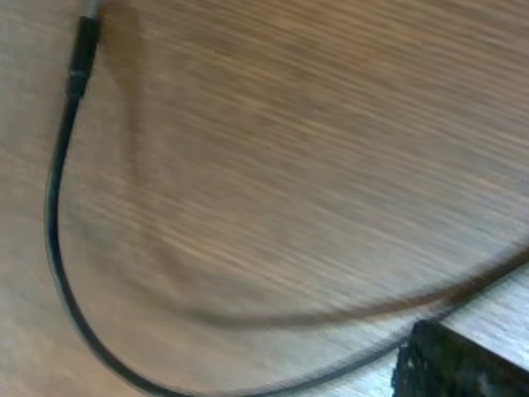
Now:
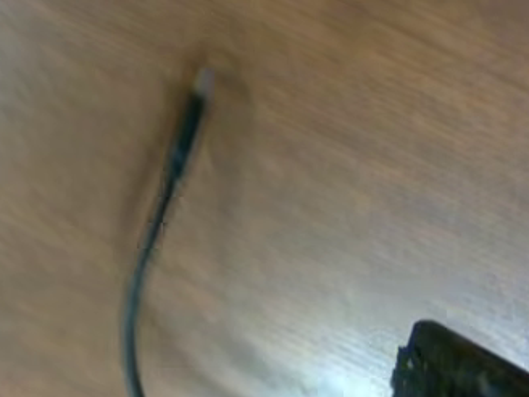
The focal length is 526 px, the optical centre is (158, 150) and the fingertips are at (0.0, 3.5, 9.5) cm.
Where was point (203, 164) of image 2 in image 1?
[108, 84]
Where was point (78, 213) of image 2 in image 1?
[13, 141]
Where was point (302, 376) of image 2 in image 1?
[222, 277]
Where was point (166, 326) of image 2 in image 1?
[97, 238]
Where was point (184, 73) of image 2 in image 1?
[80, 3]
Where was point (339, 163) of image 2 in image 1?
[223, 69]
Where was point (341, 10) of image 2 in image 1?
out of view
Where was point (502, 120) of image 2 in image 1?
[357, 13]
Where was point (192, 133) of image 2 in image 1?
[91, 55]
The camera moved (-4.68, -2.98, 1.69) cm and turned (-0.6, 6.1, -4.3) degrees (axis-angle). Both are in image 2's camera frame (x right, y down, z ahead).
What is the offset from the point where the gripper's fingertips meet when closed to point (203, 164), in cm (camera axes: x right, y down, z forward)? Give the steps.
In image 1: (108, 84)
Lens distortion: small
Corrected for the turn = (108, 84) rotated by (0.6, -6.1, 4.3) degrees = (56, 72)
Parallax in x = 56 - 203 = -147 px
Pixels from centre = 56 - 158 = -102 px
Depth = (focal length * move right - pixels from centre * move ahead) / parallax = (526 * (-4.68) - (-102) * 1.69) / (-147) = (-2461.68 - (-172.38)) / (-147) = -2289.3 / (-147) = 15.6 cm
Right of the camera = (x - centre x) * depth / focal length = (203 - 158) * 15.6 / 526 = 1.3 cm
Down from the camera = (y - centre y) * depth / focal length = (164 - 150) * 15.6 / 526 = 0.4 cm
Offset = (right, down, depth) - fingertips = (1.3, 0.4, 15.6) - (0.0, 3.5, 9.5) = (1.3, -3.1, 6.1) cm
Between the fingers? no
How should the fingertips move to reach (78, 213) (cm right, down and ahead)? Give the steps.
In image 1: (13, 141)
Lens distortion: small
Corrected for the turn = (13, 141) rotated by (0.6, -6.1, 4.3) degrees = (-48, 122)
Parallax in x = -48 - 78 = -126 px
Pixels from centre = -48 - 158 = -206 px
Depth = (focal length * move right - pixels from centre * move ahead) / parallax = (526 * (-4.68) - (-206) * 1.69) / (-126) = (-2461.68 - (-348.14)) / (-126) = -2113.54 / (-126) = 16.8 cm
Right of the camera = (x - centre x) * depth / focal length = (78 - 158) * 16.8 / 526 = -2.6 cm
Down from the camera = (y - centre y) * depth / focal length = (213 - 150) * 16.8 / 526 = 2.0 cm
Offset = (right, down, depth) - fingertips = (-2.6, 2.0, 16.8) - (0.0, 3.5, 9.5) = (-2.6, -1.5, 7.3) cm
Between the fingers? no
